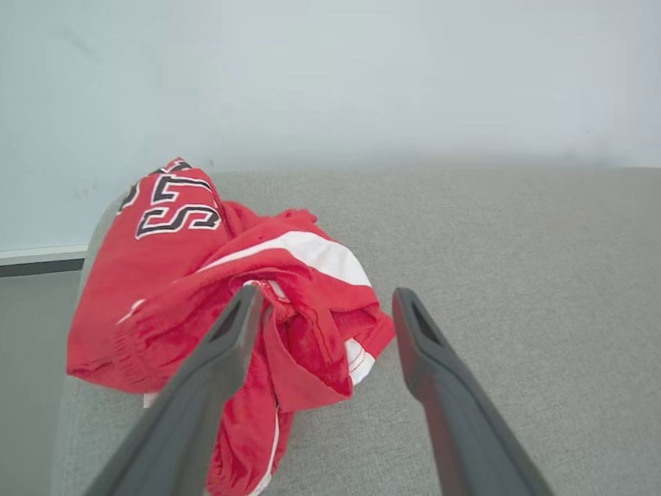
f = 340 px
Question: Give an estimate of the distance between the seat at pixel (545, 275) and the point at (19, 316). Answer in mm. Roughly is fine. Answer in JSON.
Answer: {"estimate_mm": 843}

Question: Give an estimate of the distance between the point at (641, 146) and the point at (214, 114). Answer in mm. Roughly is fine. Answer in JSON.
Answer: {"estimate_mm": 760}

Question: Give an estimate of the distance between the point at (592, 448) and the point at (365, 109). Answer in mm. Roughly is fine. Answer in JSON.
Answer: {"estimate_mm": 459}

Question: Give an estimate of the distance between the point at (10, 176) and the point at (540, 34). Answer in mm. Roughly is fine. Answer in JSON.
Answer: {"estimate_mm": 749}

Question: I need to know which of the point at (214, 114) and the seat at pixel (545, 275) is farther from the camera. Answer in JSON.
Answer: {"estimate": "point at (214, 114)"}

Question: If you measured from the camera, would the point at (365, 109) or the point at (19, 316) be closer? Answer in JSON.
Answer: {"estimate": "point at (365, 109)"}

